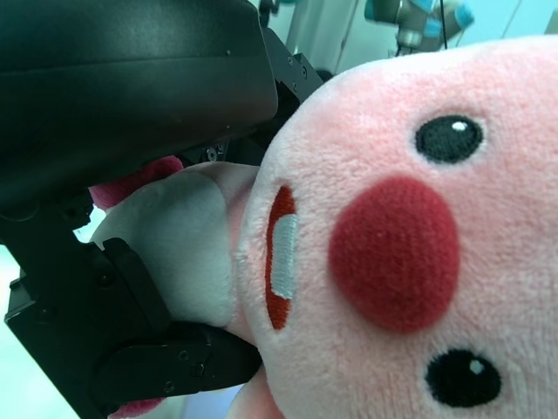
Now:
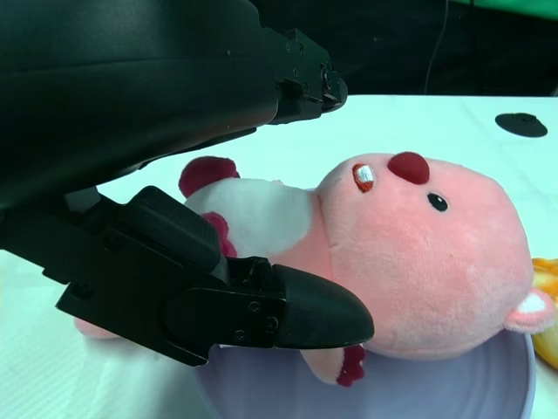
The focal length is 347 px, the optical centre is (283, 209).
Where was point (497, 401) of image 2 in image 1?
out of view
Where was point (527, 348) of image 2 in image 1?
out of view
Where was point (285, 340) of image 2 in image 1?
on the gripper
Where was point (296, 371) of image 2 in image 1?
out of view
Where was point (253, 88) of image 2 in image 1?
on the gripper
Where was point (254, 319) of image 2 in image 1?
on the gripper
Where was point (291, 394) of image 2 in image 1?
out of view
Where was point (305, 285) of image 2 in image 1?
on the gripper
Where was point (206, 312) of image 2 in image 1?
on the gripper
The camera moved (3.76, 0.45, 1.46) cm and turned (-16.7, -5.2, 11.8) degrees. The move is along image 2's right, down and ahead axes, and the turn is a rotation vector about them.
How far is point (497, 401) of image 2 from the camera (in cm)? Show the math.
Same point in image 1: out of view, so can't triangulate
Depth ~ 18.2 cm
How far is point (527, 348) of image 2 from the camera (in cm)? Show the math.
Same point in image 1: out of view, so can't triangulate
Depth ~ 19.1 cm
